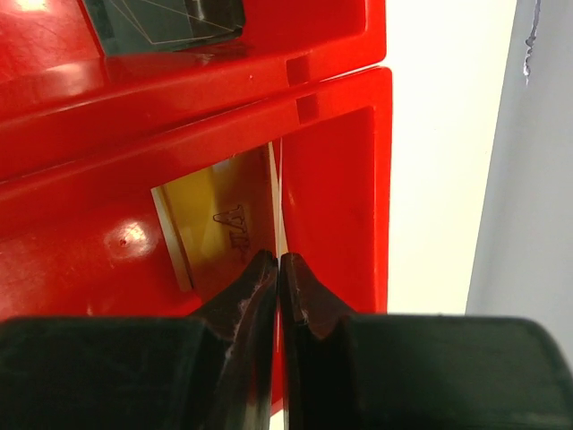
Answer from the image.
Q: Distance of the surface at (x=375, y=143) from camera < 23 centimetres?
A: Yes
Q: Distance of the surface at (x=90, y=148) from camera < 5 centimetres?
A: No
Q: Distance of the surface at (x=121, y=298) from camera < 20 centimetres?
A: Yes
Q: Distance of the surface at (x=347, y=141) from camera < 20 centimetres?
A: Yes
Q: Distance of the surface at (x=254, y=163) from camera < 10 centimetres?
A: No
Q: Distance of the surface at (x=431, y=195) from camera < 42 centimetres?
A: Yes
